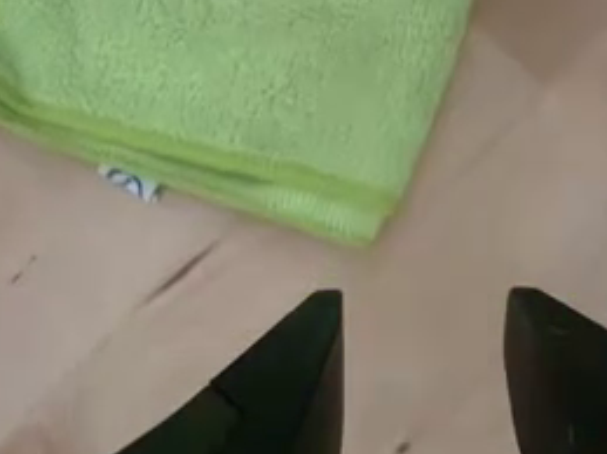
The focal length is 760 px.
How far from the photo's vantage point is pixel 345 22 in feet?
0.78

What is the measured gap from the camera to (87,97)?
0.24 meters

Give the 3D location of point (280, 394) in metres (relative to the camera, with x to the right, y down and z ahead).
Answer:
(-0.002, 0.017, 0.077)

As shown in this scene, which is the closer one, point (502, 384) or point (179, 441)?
point (179, 441)

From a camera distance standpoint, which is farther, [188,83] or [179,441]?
[188,83]

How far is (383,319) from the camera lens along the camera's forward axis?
9.42 inches

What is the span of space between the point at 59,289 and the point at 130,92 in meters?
0.07

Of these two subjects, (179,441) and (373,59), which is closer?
(179,441)

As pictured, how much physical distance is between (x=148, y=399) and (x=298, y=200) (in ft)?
0.26

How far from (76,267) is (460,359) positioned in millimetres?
126

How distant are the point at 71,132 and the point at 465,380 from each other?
146 mm

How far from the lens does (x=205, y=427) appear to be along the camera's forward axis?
0.223 ft

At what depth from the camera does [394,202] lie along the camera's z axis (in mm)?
226

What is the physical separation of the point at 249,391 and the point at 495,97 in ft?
0.61

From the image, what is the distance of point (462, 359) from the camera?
0.24 meters

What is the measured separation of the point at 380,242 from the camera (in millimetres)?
240

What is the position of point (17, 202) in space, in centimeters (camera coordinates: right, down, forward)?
(-9.3, -0.8, 25.1)

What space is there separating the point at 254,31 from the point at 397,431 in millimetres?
133

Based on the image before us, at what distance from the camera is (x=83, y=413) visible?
24.6cm

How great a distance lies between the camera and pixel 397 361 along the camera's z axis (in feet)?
0.78

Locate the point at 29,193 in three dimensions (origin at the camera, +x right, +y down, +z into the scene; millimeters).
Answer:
(-89, -11, 251)
